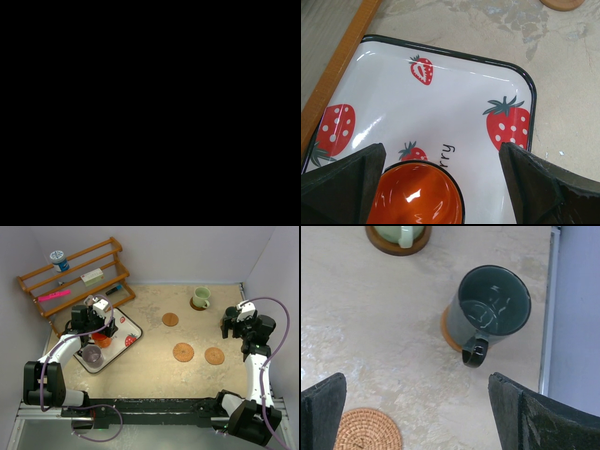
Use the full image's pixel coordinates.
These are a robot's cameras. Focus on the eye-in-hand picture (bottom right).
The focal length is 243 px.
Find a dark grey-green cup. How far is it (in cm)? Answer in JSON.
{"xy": [490, 304], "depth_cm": 36.0}
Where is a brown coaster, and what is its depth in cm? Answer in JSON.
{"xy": [445, 329], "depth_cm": 35.9}
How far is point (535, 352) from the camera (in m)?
0.378
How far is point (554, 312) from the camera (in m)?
0.434
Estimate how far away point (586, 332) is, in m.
0.365
